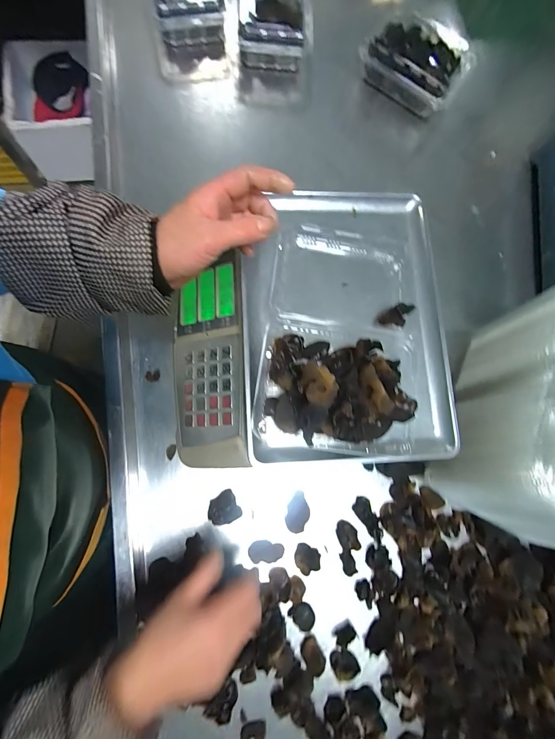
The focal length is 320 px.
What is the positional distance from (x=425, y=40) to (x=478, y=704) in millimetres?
1031

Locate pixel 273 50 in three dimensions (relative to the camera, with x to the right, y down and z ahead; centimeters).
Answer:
(-0.8, -56.1, 58.2)

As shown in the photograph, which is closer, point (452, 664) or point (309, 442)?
point (309, 442)

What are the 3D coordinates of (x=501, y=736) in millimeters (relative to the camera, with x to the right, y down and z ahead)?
(271, 447, 374)

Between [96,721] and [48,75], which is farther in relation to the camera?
[48,75]

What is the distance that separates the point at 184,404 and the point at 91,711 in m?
0.286

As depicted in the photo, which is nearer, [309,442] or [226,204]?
[226,204]

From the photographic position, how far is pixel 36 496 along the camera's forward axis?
203 mm

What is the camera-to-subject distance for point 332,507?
1.462ft

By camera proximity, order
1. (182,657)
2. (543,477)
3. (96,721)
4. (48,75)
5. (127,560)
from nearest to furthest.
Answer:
(96,721) → (182,657) → (543,477) → (127,560) → (48,75)

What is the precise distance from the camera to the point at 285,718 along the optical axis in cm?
38.2

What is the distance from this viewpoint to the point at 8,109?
1081mm

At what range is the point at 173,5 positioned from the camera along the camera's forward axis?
562 millimetres

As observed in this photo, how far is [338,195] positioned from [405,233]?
9.9 cm

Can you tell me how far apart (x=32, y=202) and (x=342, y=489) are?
457mm

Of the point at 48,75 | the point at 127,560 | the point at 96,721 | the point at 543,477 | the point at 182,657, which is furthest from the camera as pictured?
the point at 48,75

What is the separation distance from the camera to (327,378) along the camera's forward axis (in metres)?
0.321

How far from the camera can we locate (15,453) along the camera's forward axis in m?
0.191

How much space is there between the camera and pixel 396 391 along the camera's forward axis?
13.48 inches

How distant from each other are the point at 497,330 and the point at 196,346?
42.2 centimetres

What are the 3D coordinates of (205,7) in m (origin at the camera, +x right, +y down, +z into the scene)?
(-0.127, -0.626, 0.573)

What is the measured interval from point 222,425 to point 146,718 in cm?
26.0

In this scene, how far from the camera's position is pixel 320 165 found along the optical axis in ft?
2.080
